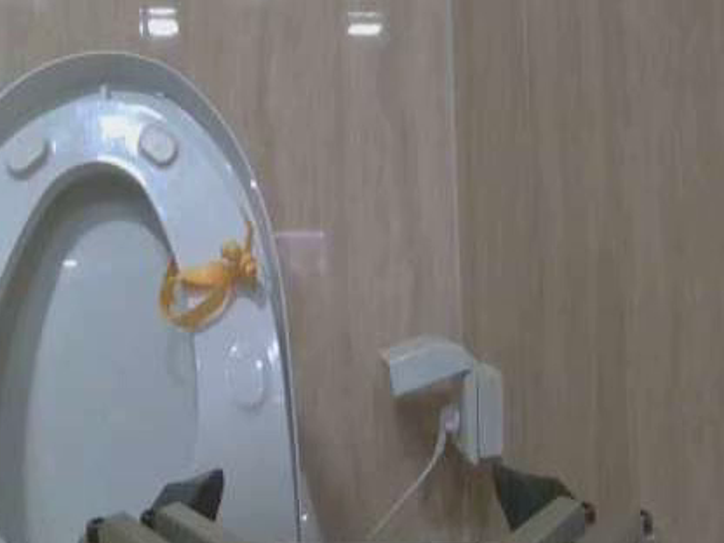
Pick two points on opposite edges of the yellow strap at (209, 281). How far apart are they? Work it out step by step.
Real span ≈ 9.6 cm
Endpoints: (160, 309), (252, 257)
Span in the image = √((252 − 160)² + (309 − 257)²) = 106 px
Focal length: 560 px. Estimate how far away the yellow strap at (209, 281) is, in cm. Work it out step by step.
Depth = focal length × real span ÷ span in the image = 560 × 9.6 ÷ 106 = 50.7 cm
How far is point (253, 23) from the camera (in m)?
0.846
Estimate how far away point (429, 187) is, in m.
0.876
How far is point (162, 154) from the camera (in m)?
0.575
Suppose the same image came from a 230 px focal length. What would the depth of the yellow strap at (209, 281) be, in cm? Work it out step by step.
Depth = focal length × real span ÷ span in the image = 230 × 9.6 ÷ 106 = 20.8 cm
